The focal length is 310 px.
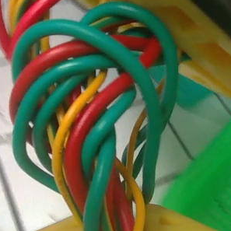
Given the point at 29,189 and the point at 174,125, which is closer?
the point at 29,189

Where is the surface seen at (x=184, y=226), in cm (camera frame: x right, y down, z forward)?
(1.8, 2.8, 7.8)

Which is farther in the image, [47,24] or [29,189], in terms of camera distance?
[29,189]

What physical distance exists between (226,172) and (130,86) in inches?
12.85

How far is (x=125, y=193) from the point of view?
70 millimetres

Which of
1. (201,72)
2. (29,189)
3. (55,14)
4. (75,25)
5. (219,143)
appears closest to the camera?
(75,25)

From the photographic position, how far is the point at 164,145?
358 mm

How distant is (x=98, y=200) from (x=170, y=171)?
0.952 ft

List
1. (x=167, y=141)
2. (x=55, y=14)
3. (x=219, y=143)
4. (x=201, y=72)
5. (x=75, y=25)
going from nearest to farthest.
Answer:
(x=75, y=25), (x=201, y=72), (x=219, y=143), (x=167, y=141), (x=55, y=14)

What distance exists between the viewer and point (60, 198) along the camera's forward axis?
290 millimetres

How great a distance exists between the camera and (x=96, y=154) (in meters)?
0.062

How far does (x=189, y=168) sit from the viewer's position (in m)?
0.234

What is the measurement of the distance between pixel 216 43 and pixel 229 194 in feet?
1.043

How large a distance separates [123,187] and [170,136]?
0.305 m

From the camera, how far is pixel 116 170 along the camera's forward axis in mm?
68

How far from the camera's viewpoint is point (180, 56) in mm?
75

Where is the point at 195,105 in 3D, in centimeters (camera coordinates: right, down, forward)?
(10.6, -1.3, 40.5)

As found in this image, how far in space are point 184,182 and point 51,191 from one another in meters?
0.131

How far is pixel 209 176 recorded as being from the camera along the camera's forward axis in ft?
0.794

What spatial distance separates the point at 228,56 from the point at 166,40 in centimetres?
1.3

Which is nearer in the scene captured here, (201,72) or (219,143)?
(201,72)

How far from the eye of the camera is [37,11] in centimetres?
6.1

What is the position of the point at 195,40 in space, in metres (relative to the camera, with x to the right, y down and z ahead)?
(0.017, -0.016, 0.064)
